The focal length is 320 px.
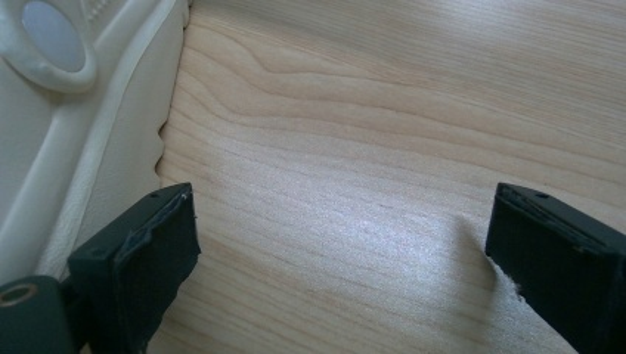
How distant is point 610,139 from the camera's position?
0.385 ft

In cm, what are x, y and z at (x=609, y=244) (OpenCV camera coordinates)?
(5.5, 1.2, 5.9)

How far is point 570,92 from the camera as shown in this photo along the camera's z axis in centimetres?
12.7

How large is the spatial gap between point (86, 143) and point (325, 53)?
0.323 ft

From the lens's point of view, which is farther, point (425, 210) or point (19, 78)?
point (425, 210)

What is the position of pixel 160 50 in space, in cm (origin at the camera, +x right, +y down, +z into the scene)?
(-6.1, -5.1, 12.9)

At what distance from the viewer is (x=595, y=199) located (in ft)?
0.36

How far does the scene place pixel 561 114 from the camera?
0.12 meters

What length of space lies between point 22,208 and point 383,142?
0.11 meters

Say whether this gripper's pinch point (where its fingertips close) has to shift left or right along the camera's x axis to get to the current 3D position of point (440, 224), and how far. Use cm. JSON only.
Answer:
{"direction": "right", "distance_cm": 3.4}

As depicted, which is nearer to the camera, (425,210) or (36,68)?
(36,68)

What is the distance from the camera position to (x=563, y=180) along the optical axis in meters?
0.11

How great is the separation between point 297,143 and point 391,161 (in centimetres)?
3.6

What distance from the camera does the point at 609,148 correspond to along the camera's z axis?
0.381 feet

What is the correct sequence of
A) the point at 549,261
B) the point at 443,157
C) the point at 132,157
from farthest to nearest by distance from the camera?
the point at 443,157 → the point at 132,157 → the point at 549,261

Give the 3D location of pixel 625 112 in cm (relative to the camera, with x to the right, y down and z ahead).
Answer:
(11.9, -2.4, 12.2)

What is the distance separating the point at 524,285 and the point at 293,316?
0.209ft

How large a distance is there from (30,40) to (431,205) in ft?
0.39

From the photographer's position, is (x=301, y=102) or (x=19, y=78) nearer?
(x=19, y=78)

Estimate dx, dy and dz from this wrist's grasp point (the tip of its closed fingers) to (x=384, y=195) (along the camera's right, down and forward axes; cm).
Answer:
(1.7, 0.0, 0.1)

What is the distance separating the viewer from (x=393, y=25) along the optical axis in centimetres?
14.7

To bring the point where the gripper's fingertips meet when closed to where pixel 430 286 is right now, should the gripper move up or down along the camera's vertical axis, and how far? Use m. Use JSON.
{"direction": "down", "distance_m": 0.028}

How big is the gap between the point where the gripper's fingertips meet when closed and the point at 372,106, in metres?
0.04

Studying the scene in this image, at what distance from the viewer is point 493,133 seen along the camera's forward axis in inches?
4.76

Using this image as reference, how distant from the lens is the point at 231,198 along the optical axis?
0.12 metres

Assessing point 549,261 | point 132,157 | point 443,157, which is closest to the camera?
point 549,261

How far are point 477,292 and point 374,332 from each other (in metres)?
0.03
